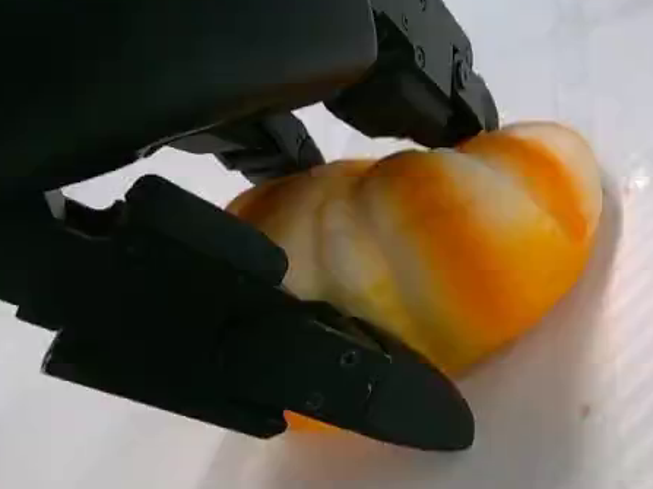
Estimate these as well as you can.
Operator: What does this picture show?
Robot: A black robotic gripper is closing around an orange and cream bread roll, possibly a toy one, on a white surface.
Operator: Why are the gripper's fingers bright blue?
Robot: The gripper's fingers are actually black.
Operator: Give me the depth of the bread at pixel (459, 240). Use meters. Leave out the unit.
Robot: 0.114
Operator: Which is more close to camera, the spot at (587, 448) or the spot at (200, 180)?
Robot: spot at (587, 448)
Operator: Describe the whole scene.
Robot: Black mechanical fingers reach in from the left and surround a plump, ridged item that looks like a bread roll, coloured orange, yellow and cream. It rests on a plain white surface with a soft shadow beside it. A small brownish speck is visible on the surface towards the lower right.
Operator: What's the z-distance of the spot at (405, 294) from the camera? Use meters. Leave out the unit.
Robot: 0.115
